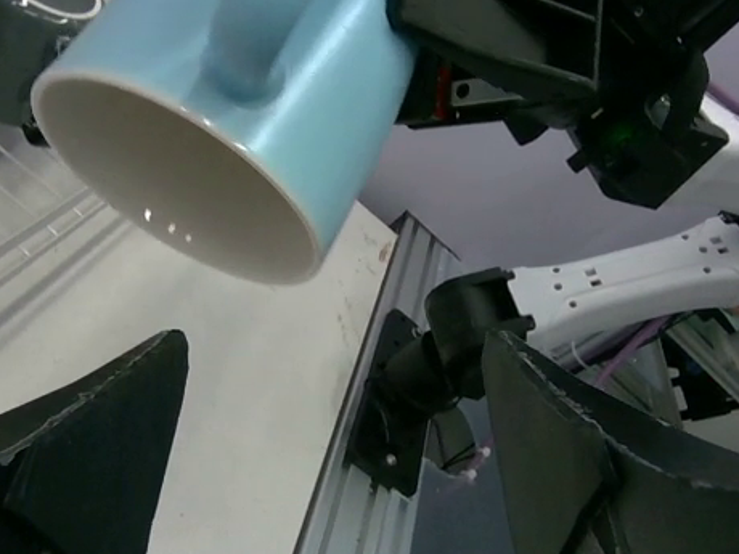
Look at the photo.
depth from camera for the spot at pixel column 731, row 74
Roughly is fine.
26 inches
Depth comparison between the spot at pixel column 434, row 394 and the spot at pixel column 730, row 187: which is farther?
the spot at pixel column 434, row 394
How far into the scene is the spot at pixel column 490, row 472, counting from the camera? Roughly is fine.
25 inches
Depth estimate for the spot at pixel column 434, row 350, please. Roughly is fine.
21 inches
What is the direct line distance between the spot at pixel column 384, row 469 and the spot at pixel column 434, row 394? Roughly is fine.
3 inches
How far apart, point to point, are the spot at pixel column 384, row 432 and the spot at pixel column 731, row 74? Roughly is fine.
20 inches
